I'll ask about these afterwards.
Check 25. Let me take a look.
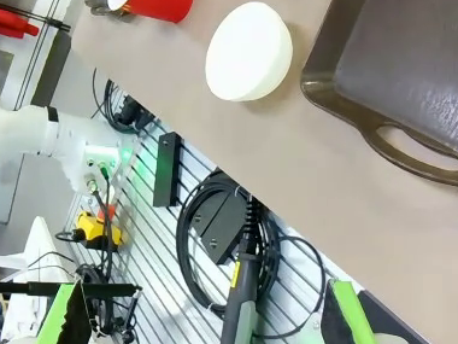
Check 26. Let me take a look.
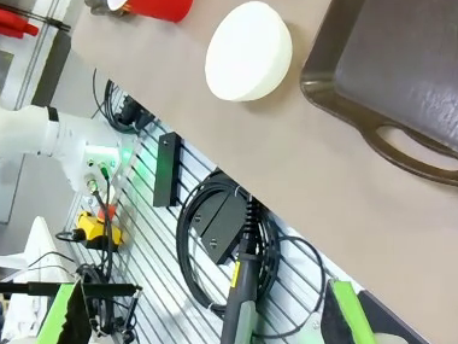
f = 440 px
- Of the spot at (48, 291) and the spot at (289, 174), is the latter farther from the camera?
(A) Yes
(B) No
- (B)
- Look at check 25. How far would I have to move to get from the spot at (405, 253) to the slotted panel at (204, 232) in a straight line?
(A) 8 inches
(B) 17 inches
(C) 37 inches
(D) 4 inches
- (B)
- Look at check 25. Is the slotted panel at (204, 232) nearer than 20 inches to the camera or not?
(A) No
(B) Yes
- (A)
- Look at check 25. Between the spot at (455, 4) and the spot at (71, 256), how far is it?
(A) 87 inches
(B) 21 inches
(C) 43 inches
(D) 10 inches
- (C)
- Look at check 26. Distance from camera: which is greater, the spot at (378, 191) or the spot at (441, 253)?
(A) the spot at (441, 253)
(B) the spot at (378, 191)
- (B)
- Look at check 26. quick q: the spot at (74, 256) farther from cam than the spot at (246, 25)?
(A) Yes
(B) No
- (A)
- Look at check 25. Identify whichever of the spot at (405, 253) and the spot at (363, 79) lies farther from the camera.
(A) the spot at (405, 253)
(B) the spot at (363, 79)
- (B)
